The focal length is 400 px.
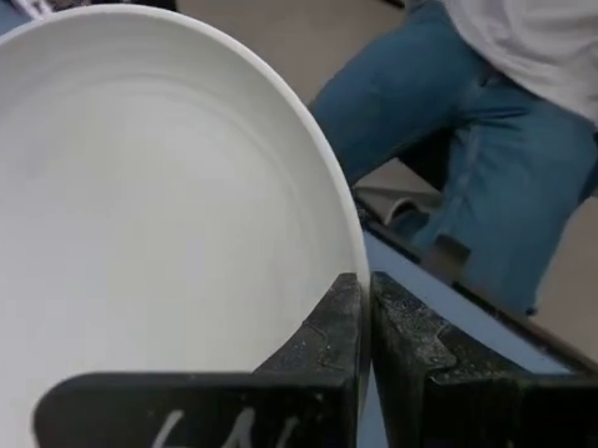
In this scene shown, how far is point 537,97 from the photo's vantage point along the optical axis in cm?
61.3

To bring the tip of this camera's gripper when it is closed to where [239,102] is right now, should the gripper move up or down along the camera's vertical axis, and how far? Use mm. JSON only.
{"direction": "up", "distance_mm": 61}

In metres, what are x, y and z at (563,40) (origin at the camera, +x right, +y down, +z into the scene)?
(0.423, -0.294, 0.612)

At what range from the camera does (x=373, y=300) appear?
0.295 ft

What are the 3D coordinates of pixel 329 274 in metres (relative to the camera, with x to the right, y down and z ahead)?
(0.010, 0.016, 0.125)

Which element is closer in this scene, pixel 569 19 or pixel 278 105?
pixel 278 105

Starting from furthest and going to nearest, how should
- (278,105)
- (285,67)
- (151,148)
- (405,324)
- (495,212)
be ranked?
(285,67)
(495,212)
(151,148)
(278,105)
(405,324)

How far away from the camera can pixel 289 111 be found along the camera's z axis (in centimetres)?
12.5

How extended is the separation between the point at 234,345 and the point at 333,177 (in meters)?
0.071

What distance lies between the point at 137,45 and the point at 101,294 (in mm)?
96

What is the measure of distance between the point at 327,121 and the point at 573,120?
399mm

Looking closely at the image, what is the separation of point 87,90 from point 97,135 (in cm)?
1.7

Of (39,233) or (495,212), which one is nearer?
(39,233)

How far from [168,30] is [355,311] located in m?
0.111

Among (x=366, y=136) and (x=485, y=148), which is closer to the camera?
(x=485, y=148)

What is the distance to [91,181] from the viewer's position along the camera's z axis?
6.48 inches

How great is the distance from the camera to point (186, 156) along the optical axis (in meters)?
0.152

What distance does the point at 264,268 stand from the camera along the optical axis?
143mm

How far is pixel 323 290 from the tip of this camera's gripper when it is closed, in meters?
0.021

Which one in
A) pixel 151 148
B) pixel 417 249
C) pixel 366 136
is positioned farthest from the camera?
pixel 366 136

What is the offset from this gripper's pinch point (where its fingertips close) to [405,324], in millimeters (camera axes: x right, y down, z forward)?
(2, -2, -35)

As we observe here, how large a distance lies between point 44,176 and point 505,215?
501 millimetres

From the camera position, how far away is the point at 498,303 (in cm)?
25.1

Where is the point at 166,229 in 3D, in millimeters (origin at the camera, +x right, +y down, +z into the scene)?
(-50, 2, 158)

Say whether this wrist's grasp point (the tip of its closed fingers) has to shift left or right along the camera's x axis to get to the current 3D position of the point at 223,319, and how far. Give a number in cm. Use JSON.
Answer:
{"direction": "left", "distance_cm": 4.5}

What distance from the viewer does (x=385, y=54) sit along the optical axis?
0.712m

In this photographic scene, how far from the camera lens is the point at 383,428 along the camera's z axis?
21.1 centimetres
